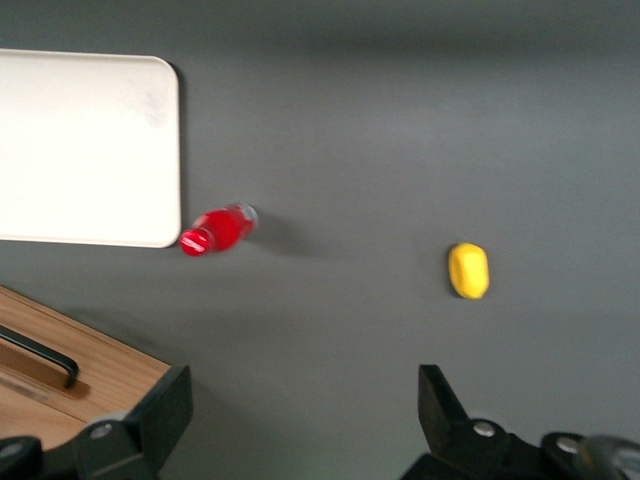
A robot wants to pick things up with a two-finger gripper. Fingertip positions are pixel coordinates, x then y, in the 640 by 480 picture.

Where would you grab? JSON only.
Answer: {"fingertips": [[198, 213], [224, 256]]}

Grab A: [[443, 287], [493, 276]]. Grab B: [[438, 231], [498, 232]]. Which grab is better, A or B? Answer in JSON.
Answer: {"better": "A", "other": "misses"}

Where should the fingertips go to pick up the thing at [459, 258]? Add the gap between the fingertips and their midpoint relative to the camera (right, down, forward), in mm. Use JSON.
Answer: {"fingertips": [[444, 271], [488, 267]], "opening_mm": 65, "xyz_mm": [208, 43, 564]}

